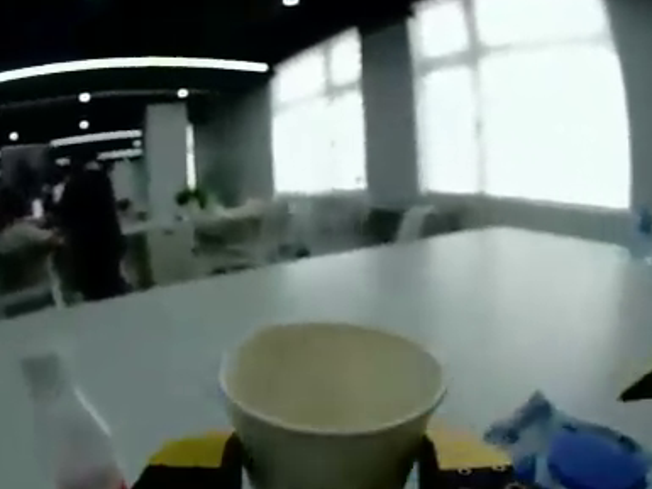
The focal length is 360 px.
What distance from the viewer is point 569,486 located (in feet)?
0.630

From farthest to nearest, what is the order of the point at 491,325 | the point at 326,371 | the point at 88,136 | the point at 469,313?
the point at 88,136, the point at 469,313, the point at 491,325, the point at 326,371

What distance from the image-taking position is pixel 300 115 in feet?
13.605

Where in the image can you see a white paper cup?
[332, 437]

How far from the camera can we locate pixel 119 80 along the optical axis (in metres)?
4.078

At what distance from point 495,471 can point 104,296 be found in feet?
8.879

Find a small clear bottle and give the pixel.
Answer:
(75, 442)

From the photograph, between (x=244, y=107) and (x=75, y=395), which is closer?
(x=75, y=395)

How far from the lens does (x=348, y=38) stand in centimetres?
335.6

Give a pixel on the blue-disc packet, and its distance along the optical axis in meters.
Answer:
(596, 471), 0.194 meters

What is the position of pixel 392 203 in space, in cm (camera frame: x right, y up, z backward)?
(59.2, 37.2, -319.3)

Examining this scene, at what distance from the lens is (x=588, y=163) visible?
1.816 meters

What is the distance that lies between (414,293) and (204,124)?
6.219m

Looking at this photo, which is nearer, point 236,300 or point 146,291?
point 236,300

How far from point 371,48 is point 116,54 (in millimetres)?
2780

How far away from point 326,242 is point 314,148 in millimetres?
1840

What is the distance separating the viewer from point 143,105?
16.469 ft

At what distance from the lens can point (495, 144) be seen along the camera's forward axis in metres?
2.372

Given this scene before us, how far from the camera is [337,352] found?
0.132 meters

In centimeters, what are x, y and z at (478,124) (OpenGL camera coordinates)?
(114.0, 93.2, -244.6)
